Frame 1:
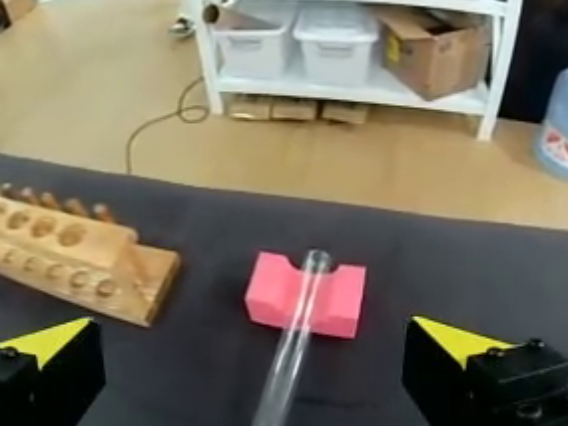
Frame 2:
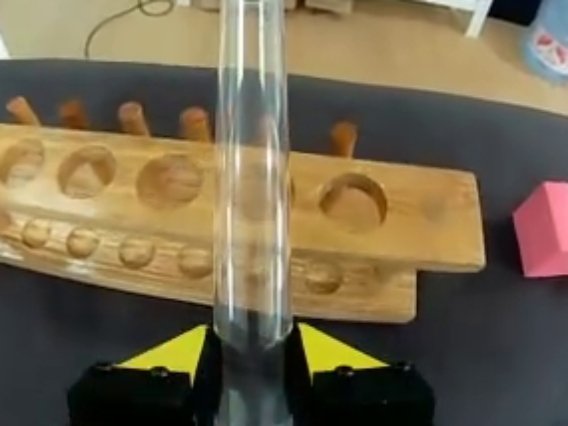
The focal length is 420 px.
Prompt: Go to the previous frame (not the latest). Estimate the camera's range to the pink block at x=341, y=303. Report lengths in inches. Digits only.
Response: 11.1

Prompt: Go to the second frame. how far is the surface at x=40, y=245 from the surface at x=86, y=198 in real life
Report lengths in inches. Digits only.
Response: 3.5

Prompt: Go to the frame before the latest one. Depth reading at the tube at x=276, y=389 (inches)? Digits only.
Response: 10.9

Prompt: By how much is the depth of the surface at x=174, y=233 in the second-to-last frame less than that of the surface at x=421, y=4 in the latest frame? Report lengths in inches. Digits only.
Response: 44.2

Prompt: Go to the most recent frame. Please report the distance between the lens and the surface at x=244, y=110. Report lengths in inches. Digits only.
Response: 4.1

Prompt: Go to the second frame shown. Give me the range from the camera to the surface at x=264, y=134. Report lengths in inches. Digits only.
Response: 4.1

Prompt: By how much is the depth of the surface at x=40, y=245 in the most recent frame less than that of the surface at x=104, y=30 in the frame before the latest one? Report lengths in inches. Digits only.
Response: 94.9

